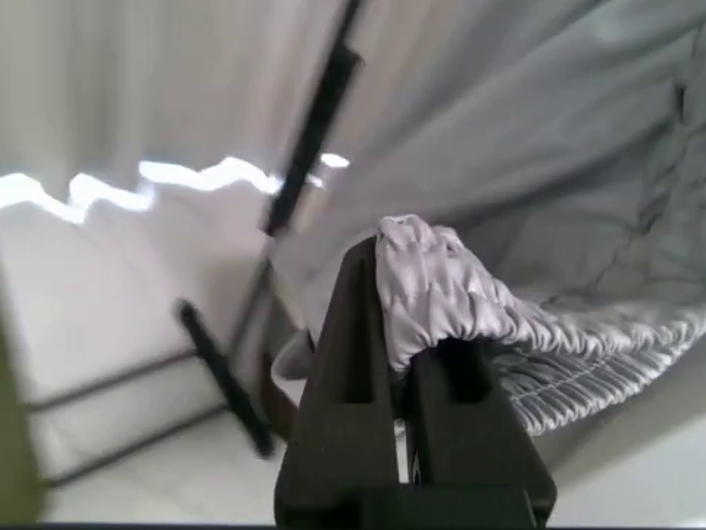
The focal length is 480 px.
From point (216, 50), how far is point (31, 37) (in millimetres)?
404

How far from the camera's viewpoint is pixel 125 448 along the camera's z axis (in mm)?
869

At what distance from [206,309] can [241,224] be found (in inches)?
13.32

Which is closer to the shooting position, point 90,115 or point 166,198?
point 90,115

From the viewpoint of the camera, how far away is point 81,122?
3.566 feet

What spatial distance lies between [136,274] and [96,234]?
15.7 cm

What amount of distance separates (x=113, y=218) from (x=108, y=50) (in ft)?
1.34

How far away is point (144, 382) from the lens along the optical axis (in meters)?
0.96

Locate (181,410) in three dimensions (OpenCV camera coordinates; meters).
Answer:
(-0.345, 0.292, 0.956)

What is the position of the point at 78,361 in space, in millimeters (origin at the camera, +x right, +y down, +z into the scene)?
(-551, 194, 946)

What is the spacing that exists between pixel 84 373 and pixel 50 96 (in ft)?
1.97

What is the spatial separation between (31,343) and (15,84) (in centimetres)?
53.7

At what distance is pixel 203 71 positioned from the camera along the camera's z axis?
1209 mm

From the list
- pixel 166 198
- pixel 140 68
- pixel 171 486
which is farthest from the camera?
pixel 166 198

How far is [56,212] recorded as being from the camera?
3.840 ft

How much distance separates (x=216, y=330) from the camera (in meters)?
1.12

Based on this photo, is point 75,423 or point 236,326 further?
point 236,326

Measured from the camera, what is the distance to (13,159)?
108.5cm

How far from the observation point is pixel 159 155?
1.30 m

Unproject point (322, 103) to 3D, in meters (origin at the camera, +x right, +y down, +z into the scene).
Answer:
(-0.039, -0.210, 0.626)

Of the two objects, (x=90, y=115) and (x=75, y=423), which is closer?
(x=75, y=423)

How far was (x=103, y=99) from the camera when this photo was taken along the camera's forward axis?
1.09 meters

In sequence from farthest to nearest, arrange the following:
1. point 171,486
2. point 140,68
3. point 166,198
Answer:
point 166,198, point 140,68, point 171,486
